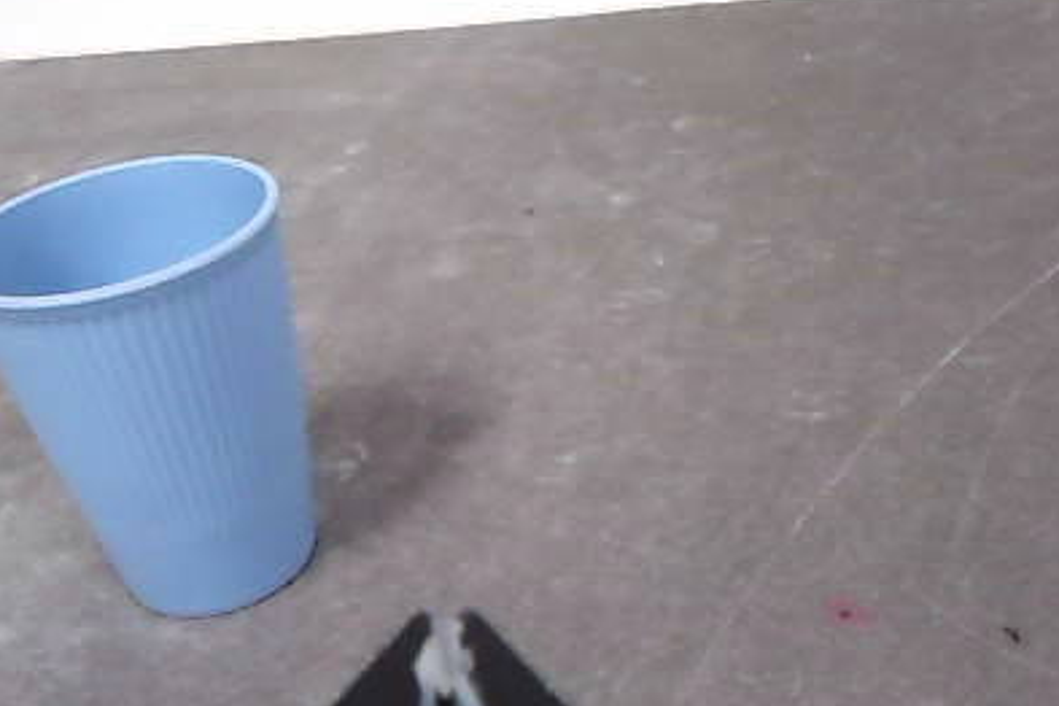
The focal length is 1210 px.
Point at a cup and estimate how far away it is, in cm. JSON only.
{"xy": [122, 289], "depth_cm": 25.4}
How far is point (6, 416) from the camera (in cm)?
43.9
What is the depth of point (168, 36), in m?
0.815
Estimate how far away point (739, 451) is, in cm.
35.3
